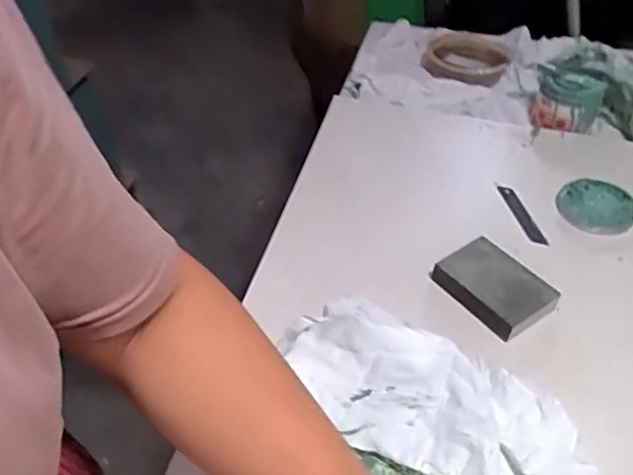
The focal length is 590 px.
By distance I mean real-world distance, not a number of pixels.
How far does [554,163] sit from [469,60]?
0.841ft

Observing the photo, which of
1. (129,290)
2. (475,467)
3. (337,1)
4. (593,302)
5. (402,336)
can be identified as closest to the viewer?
(129,290)

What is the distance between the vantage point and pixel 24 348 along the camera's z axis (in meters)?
0.234

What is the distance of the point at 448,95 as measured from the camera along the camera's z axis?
88.4 centimetres

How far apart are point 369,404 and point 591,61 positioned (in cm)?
60.3

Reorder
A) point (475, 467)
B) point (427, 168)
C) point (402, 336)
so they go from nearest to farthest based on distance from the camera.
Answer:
point (475, 467)
point (402, 336)
point (427, 168)

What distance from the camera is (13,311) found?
0.750 feet

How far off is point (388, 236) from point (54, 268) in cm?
71.5

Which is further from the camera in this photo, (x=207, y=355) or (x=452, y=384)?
(x=452, y=384)

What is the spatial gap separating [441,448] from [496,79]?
625 millimetres

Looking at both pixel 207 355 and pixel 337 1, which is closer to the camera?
pixel 207 355

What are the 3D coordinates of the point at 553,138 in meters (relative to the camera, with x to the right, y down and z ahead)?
(0.304, -0.128, 0.758)

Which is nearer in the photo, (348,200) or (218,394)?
(218,394)

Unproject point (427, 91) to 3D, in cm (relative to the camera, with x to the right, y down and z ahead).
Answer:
(16.8, -21.9, 88.9)

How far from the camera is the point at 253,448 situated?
0.934 feet

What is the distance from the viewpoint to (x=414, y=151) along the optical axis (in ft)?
2.724

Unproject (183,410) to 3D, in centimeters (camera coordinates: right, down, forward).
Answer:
(-6.7, 8.7, 29.8)

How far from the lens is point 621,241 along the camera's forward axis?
62.9 centimetres

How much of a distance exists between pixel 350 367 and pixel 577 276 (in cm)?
29.2

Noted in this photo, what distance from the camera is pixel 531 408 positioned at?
462 mm

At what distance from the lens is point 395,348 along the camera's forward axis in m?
0.461

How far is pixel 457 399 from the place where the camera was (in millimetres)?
446

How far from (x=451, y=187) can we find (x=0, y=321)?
66.7 cm
